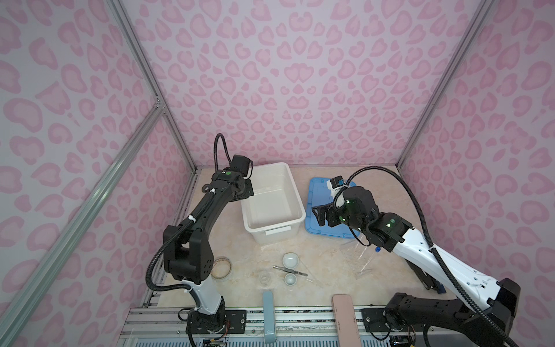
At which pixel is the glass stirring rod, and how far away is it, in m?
(304, 264), 0.880 m
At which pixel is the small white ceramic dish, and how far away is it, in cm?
(290, 279), 83.2 cm
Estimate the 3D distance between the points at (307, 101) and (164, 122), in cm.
66.8
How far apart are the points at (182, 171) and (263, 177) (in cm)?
47.3
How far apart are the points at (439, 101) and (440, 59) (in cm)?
17.5
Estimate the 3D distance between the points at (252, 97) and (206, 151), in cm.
42.1
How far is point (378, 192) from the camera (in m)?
1.111
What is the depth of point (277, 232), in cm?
78.5
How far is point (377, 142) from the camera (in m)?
1.148
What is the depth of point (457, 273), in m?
0.429
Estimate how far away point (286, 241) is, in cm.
94.5
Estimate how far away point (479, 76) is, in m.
0.754
